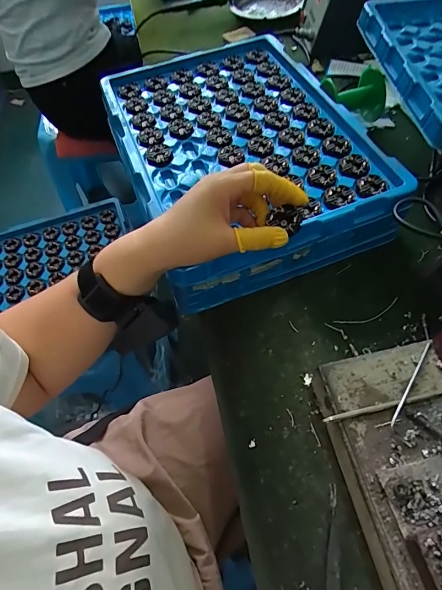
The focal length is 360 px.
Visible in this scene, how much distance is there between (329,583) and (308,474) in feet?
0.238

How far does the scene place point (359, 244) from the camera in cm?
40.1

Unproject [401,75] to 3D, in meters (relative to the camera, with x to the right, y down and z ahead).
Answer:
(0.200, -0.243, 0.402)

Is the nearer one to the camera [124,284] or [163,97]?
[124,284]

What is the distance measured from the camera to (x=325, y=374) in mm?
303

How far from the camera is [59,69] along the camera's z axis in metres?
0.916

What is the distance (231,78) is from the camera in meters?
0.511

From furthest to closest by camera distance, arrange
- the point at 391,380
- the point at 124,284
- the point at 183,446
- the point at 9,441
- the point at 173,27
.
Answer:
the point at 173,27 > the point at 183,446 > the point at 124,284 > the point at 391,380 > the point at 9,441

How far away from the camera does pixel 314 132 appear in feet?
1.439

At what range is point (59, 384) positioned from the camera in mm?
379

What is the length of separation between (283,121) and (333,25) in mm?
293

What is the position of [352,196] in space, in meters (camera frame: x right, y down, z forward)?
(0.139, -0.103, 0.381)

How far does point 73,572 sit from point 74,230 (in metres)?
0.628

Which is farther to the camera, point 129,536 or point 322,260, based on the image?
point 322,260

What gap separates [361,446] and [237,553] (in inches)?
27.80

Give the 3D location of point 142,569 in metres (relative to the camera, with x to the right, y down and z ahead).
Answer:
(-0.050, 0.176, 0.232)

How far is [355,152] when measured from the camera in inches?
16.39

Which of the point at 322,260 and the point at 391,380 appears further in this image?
the point at 322,260

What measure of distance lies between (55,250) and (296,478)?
0.600 meters

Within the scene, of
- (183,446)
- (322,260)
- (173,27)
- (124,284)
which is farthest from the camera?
(173,27)

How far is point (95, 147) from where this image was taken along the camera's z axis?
1.076 metres

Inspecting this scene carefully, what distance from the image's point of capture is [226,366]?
36.2 cm

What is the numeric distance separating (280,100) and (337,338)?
0.324 m
